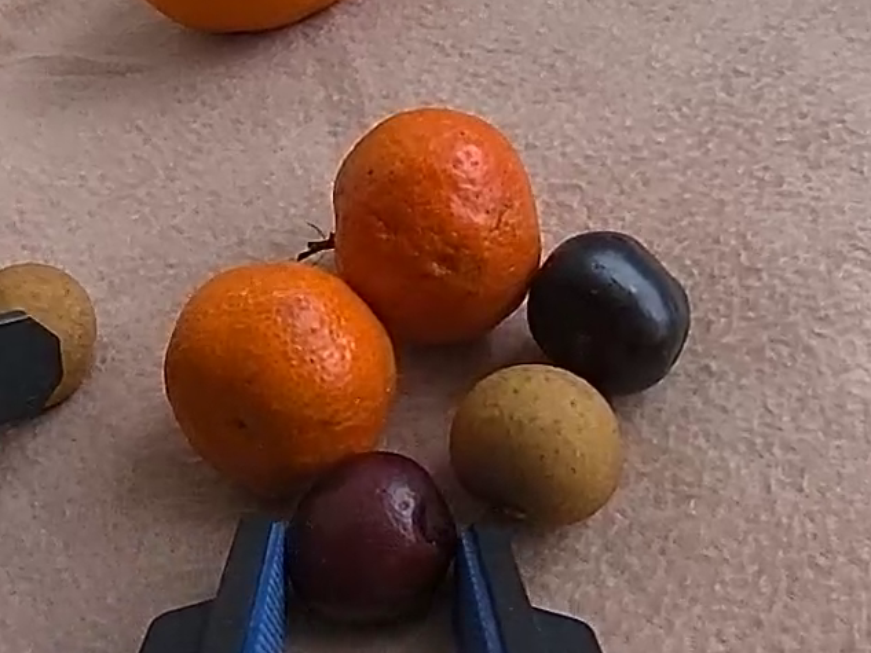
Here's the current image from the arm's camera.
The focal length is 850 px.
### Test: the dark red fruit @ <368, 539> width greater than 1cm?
Yes.

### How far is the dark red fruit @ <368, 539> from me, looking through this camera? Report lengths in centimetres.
Approx. 11.4cm.

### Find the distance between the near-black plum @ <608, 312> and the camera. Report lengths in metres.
Approx. 0.129m.

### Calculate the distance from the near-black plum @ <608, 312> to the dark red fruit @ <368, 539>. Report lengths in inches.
Approx. 2.0in.

